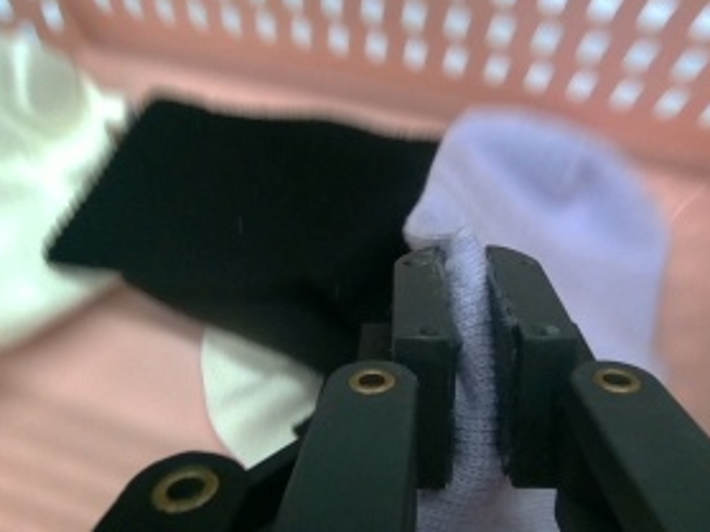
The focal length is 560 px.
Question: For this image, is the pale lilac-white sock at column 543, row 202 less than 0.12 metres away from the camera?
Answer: No.

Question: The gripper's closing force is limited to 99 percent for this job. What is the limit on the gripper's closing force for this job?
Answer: 99 percent

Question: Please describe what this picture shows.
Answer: A black gripper pinches a pale lilac knitted cloth item, possibly a sock, in a pink perforated basket that also holds black and white fabric items.

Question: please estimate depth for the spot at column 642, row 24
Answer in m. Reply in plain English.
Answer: In this image, the depth of the spot at column 642, row 24 is roughly 0.154 metres.

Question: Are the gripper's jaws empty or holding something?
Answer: The jaws are closed on a piece of fabric.

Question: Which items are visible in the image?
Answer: Gripper, basket, lilac, black and white fabric items

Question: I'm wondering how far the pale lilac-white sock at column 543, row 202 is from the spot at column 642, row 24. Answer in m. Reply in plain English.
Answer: The spot at column 642, row 24 and the pale lilac-white sock at column 543, row 202 sit about 0.059 metres from each other.

